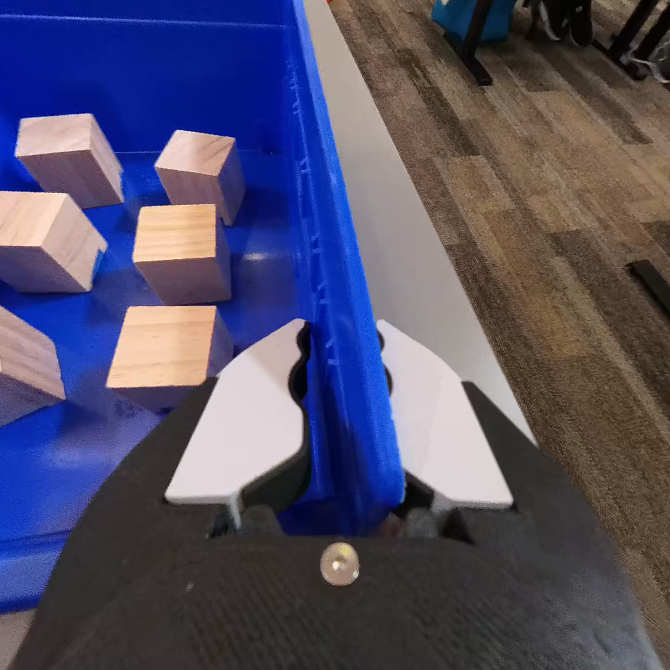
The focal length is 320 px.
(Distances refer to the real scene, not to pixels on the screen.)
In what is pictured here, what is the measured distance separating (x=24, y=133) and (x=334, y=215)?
228mm

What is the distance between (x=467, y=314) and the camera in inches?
8.08

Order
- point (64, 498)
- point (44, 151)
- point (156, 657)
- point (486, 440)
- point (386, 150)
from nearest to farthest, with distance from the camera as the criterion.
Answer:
point (156, 657)
point (486, 440)
point (64, 498)
point (44, 151)
point (386, 150)

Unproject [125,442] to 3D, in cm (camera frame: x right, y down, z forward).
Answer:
(-10.2, 5.2, 15.8)

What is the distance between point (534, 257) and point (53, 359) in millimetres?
1386

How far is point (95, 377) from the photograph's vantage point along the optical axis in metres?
0.17

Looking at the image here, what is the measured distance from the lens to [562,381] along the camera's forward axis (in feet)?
3.12

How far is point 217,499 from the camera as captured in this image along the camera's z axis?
0.207ft

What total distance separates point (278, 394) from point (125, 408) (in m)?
0.12

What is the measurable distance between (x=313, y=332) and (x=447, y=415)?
71 mm

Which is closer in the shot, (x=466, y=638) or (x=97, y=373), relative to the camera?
(x=466, y=638)

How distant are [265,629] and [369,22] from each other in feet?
9.38

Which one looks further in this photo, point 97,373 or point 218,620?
point 97,373

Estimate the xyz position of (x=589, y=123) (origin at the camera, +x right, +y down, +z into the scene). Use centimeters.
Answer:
(131.7, -109.2, 165.1)

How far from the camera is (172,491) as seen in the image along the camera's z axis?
0.06 m

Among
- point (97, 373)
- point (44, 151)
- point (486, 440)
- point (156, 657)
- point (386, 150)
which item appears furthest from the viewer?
point (386, 150)

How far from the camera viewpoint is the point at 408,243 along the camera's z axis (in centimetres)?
23.3

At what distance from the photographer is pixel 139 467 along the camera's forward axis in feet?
0.23

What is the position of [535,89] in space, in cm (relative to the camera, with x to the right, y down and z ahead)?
(111.3, -135.9, 178.5)

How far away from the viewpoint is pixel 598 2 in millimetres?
2457

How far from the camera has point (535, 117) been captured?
1645 millimetres

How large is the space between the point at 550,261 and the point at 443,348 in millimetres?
1268

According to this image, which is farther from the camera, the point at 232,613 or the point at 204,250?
the point at 204,250
